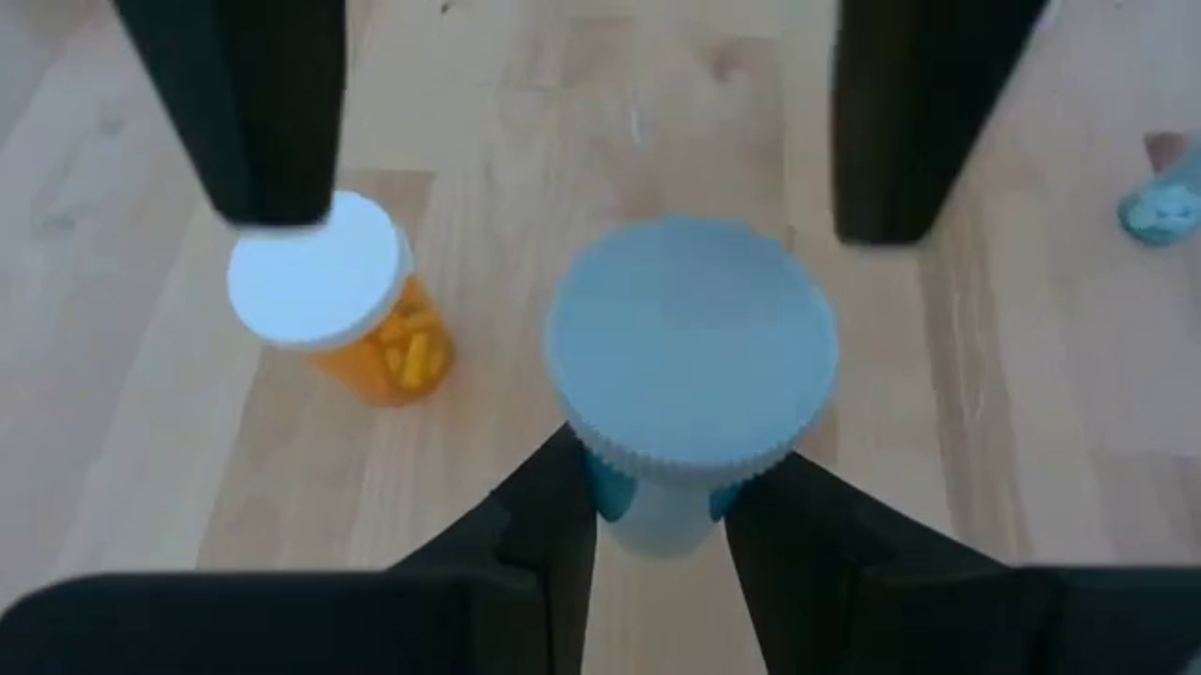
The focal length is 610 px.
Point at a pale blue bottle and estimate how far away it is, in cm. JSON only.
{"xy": [689, 375], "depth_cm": 5.3}
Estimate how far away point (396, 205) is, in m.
0.24
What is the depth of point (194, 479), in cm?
19.9
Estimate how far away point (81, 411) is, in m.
0.21
